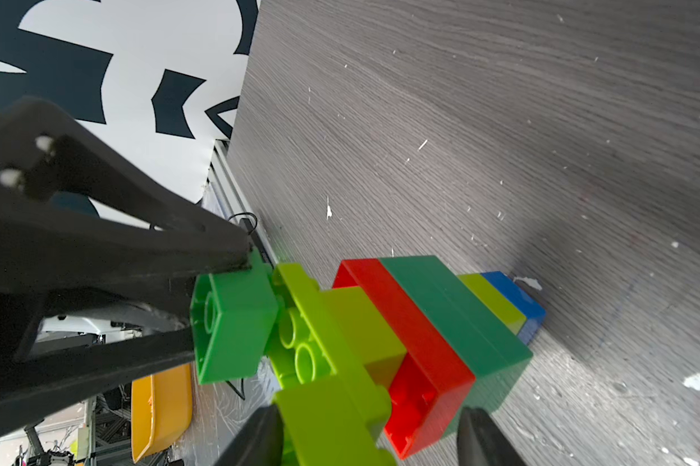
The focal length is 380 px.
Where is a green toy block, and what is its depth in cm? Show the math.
Position in the image: (234, 301)
Edge pixels: (229, 271), (243, 377)
Span in the image = √((243 − 229)² + (377 − 271)²) = 107 px
Actual span ≈ 3.3 cm
Depth = focal length × actual span / span in the image = 380 × 3.3 / 107 = 11.7 cm
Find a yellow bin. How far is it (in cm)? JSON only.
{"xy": [156, 428], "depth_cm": 59.9}
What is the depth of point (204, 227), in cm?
12.6
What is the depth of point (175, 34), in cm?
57.2
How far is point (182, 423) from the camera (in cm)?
62.9
